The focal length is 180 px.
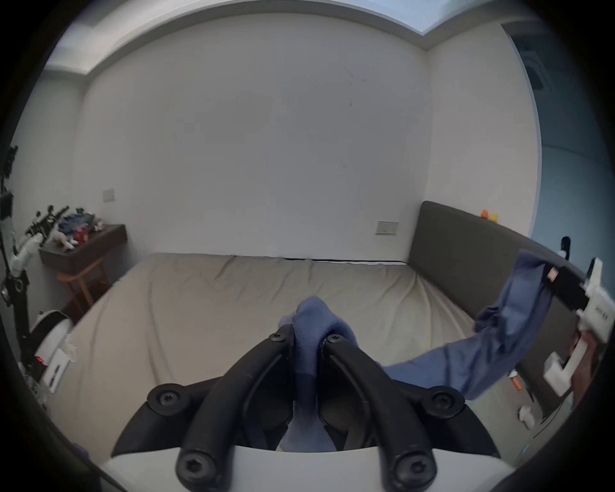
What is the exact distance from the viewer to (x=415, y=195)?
3.746 feet

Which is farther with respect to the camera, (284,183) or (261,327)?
(284,183)

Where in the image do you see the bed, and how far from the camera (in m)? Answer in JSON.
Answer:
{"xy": [212, 299], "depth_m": 0.740}

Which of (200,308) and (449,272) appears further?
(449,272)

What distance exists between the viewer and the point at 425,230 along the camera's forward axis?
3.575 feet

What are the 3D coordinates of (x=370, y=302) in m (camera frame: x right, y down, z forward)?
(0.307, 0.274, 0.838)

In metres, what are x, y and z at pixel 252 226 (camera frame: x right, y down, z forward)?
(-0.342, -0.128, 1.096)

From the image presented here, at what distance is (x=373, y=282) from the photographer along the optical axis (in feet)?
3.295

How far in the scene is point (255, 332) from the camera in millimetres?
613

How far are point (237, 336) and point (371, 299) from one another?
643 millimetres

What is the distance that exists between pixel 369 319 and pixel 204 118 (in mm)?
1405

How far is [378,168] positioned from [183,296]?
1.321 m

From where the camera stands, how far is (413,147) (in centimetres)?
100.4

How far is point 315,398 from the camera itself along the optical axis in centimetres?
8.0

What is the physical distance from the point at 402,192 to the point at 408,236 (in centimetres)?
34.9

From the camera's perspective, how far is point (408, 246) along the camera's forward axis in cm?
129.0

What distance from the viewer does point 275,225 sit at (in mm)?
1114

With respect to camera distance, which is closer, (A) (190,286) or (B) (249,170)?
(A) (190,286)
